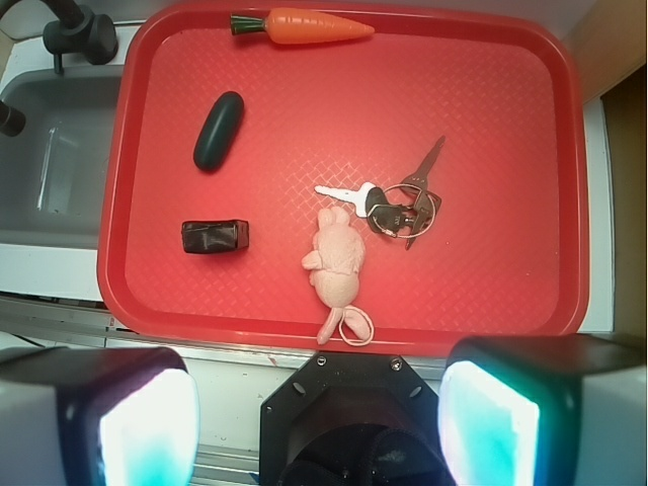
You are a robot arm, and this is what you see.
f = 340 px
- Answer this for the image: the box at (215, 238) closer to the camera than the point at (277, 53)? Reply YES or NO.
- YES
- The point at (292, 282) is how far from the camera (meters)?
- 0.292m
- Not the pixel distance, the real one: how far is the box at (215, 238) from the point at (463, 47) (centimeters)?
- 29.4cm
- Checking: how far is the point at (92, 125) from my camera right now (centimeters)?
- 33.0cm
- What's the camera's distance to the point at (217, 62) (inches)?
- 12.3in
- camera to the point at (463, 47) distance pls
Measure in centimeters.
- 30.8cm
